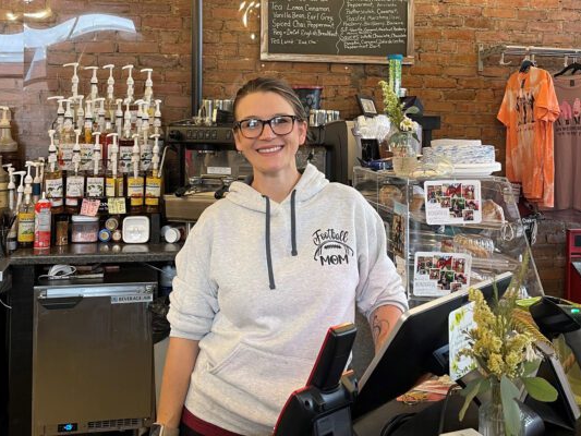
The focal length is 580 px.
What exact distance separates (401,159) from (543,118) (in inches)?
76.1

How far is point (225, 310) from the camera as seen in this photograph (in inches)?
57.4

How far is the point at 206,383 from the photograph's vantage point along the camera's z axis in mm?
1432

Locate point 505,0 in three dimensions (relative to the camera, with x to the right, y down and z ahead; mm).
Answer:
(1458, -1476, 3968)

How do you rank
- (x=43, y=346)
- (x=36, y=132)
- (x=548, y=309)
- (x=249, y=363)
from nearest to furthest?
(x=548, y=309), (x=249, y=363), (x=43, y=346), (x=36, y=132)

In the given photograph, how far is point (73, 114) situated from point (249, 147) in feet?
6.58

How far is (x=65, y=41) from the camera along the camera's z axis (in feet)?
11.5

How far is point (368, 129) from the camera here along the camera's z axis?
9.18 ft

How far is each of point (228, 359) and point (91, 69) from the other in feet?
8.51

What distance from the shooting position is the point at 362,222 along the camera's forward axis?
152 cm

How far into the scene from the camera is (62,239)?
297 centimetres

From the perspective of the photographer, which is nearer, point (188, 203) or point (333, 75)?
point (188, 203)

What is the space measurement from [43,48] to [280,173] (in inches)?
102

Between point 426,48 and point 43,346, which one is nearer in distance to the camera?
point 43,346

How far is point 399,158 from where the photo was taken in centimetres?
206

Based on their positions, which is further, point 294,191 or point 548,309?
point 294,191

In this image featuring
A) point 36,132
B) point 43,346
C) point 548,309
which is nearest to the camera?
point 548,309

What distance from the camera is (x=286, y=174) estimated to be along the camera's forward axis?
1535 millimetres

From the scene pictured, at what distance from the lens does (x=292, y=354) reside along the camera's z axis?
4.52 ft

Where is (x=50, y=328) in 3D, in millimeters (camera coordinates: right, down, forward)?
(-1109, 512, 2692)

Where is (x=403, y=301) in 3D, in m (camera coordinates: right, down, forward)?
(0.29, 0.22, 1.52)

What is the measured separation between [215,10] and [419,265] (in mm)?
2413

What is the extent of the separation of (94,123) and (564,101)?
9.43 ft
